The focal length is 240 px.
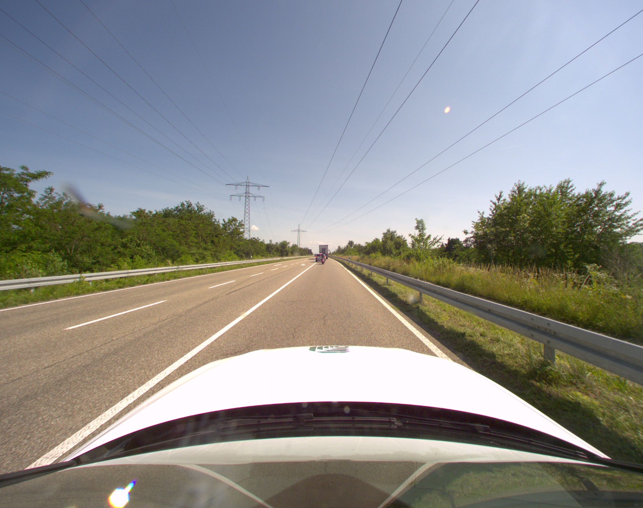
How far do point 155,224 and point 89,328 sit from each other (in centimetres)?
2798

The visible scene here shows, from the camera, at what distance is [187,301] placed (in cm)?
805

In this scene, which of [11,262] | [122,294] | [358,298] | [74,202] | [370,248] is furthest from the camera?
[370,248]

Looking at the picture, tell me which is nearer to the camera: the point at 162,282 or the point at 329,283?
the point at 329,283

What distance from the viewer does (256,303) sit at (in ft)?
24.6

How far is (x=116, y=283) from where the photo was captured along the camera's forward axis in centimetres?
1149

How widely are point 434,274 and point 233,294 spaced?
10.6 m

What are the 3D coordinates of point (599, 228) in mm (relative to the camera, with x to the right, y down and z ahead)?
(20012, -1839, 17278)

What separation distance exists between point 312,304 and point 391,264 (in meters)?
17.2

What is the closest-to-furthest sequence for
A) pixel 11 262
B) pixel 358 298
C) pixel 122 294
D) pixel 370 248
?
pixel 358 298 < pixel 122 294 < pixel 11 262 < pixel 370 248

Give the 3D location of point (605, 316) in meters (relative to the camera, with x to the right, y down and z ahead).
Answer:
(6.13, 1.33, 5.18)

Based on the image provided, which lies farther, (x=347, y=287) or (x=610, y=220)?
(x=610, y=220)

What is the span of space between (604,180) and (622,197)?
5.72 ft

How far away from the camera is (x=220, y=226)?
4729cm

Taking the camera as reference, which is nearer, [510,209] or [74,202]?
[510,209]

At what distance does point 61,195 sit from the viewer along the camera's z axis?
20.0 meters

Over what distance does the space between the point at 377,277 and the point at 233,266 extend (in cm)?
1704

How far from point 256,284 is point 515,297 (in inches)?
402

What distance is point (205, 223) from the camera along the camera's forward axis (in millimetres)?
40196

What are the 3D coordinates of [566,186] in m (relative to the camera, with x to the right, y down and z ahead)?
(20.66, -5.59, 20.23)

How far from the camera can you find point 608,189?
55.5ft

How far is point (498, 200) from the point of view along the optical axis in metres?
23.4

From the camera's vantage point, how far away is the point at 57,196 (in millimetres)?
19767
